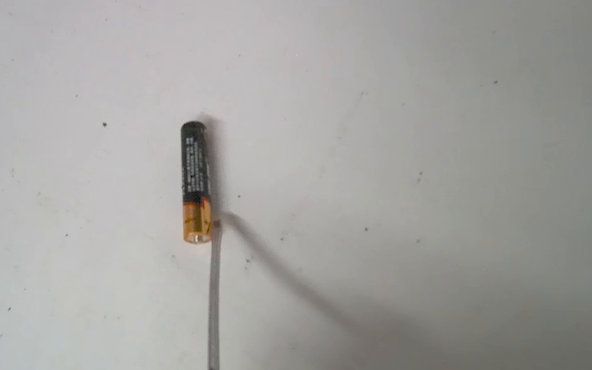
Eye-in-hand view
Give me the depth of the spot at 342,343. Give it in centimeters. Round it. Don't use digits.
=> thirteen centimetres
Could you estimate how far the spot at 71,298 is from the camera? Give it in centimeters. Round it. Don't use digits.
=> fourteen centimetres
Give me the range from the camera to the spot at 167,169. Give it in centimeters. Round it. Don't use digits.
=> sixteen centimetres
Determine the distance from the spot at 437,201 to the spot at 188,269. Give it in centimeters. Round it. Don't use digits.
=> nine centimetres
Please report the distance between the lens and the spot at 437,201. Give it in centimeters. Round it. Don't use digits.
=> fifteen centimetres
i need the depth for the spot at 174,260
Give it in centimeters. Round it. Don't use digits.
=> fourteen centimetres
